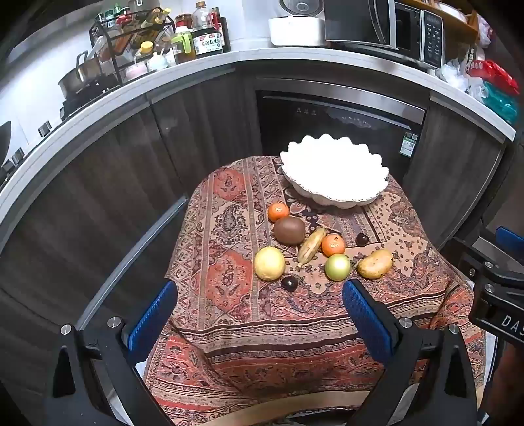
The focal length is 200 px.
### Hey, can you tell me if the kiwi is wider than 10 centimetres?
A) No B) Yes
A

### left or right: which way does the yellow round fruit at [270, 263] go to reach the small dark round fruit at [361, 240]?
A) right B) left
A

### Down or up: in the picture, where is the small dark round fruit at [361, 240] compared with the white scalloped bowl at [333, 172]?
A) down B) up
A

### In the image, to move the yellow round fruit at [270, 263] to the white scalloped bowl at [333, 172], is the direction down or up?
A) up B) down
A

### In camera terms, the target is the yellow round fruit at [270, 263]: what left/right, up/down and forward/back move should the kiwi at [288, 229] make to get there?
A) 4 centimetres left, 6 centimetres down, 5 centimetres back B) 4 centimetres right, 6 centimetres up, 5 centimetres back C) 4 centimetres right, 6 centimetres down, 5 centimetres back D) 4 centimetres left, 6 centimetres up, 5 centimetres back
A

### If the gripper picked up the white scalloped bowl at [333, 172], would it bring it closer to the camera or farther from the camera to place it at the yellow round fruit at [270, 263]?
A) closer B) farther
A

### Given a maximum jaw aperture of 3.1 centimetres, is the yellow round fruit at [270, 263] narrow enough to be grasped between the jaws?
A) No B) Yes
A

